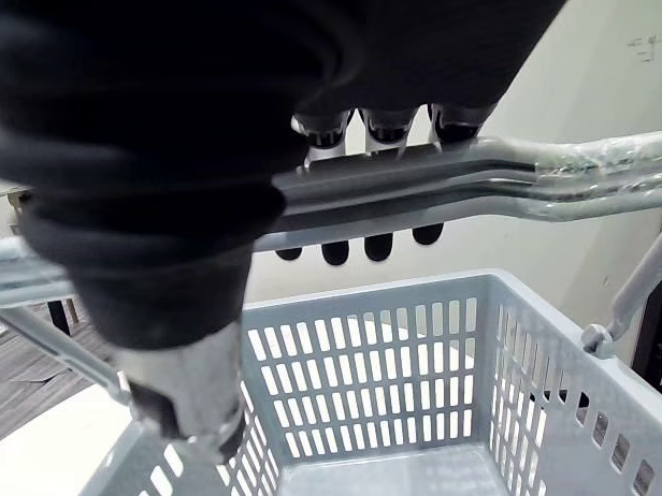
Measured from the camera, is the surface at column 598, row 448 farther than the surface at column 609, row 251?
No.

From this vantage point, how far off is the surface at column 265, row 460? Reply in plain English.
The camera is 30.1 cm from the surface at column 265, row 460.

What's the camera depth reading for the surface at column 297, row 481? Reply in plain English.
Close to 31.0 cm.

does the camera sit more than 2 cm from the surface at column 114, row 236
Yes.

